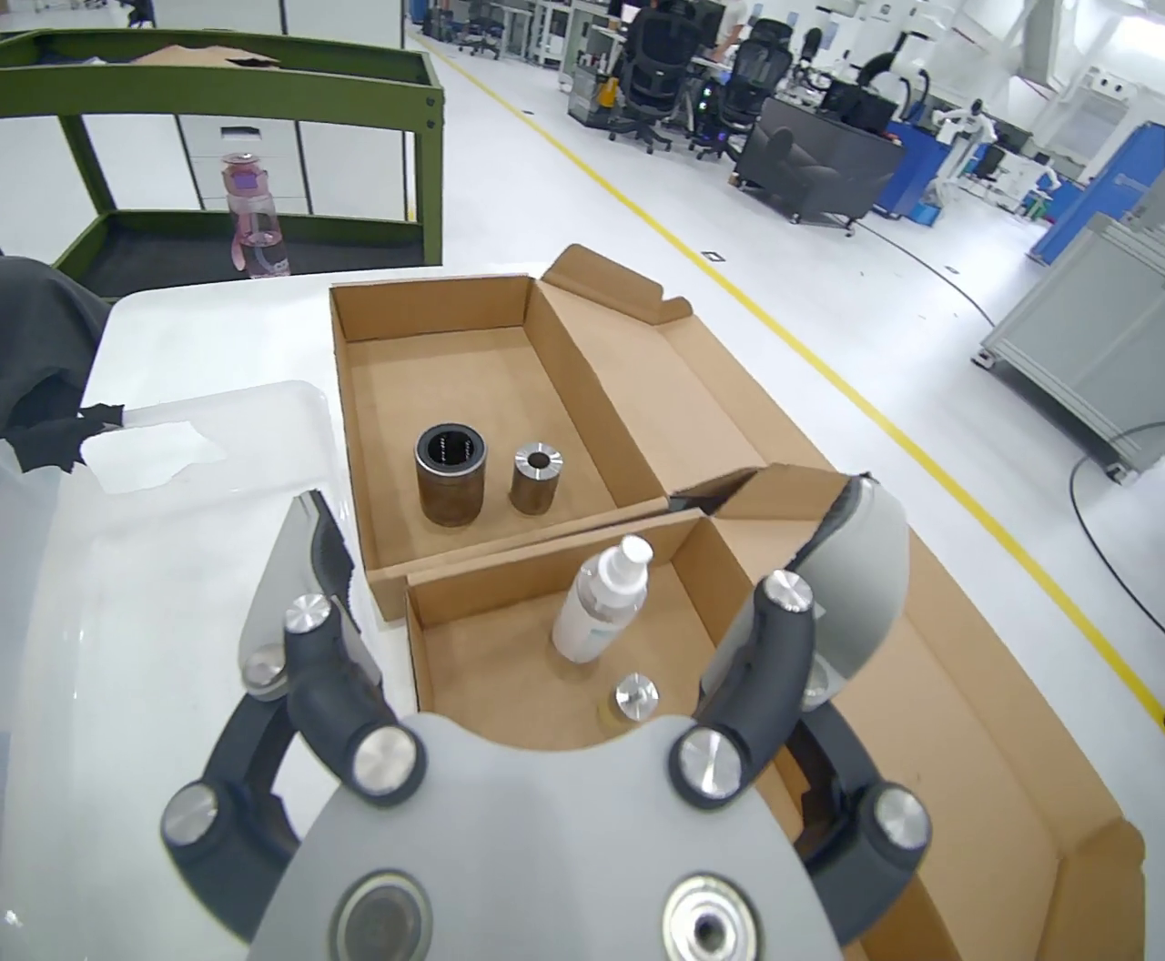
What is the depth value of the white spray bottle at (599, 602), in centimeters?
roughly 24.2 centimeters
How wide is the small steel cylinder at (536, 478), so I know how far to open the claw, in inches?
roughly 1.4 inches
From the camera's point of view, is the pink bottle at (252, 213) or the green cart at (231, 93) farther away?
the pink bottle
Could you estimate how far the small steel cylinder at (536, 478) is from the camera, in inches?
roughly 13.4 inches
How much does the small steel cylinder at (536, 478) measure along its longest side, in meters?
roughly 0.061 meters
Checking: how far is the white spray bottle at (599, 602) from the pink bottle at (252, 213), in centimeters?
roughly 91.2 centimeters
